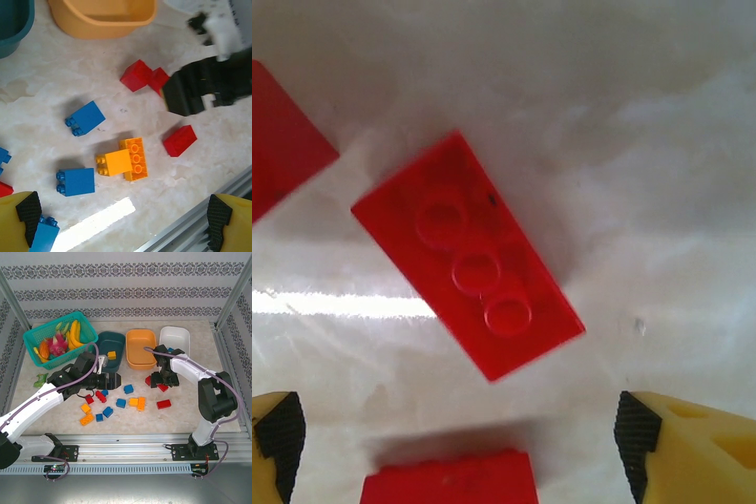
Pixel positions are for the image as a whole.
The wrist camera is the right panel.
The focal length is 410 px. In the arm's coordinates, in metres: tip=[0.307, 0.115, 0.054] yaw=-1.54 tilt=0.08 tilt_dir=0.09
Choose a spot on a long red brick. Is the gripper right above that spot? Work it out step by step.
Long red brick: at (469, 268)
Going straight down, the gripper lands at: (461, 354)
Offset right in the image ≈ 0.003 m
Offset up in the image ≈ 0.026 m
Image right, in the arm's axes = (cos(yaw), sin(yaw)) = (cos(-1.54), sin(-1.54)) = (0.031, -1.000)
Image up, in the arm's axes = (-sin(yaw), cos(yaw)) = (1.000, 0.031)
Move = offset right * image right + offset up * image up = 0.003 * (0.031, -1.000) + 0.026 * (1.000, 0.031) = (0.026, -0.002) m
New position = tip + move = (0.307, 0.115) + (0.026, -0.002) = (0.333, 0.113) m
Distance to move = sqrt(0.026^2 + (-0.002)^2) = 0.026 m
Lined up (within 0.02 m)? 0.026 >= 0.02, so no
